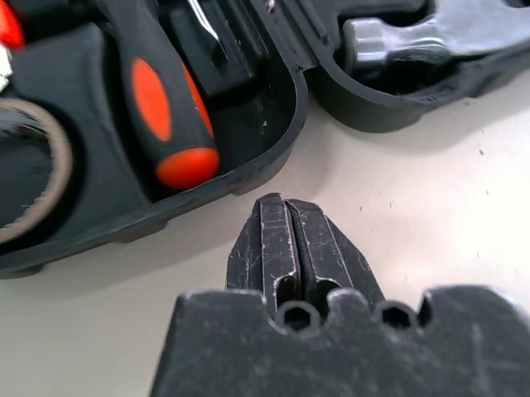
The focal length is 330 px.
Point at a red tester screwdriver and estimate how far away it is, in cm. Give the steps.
Pixel: (171, 123)
Edges: (126, 101), (190, 74)
Size in pixels = √((190 - 126)² + (101 - 74)²) = 69 px
True size ≈ 2.4 cm
Distance from the camera = focal length · true size / size in pixels = 330 · 2.4 / 69 = 11.5 cm
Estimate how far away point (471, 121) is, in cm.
14.2
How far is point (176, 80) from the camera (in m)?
0.12
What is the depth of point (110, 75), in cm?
12.1
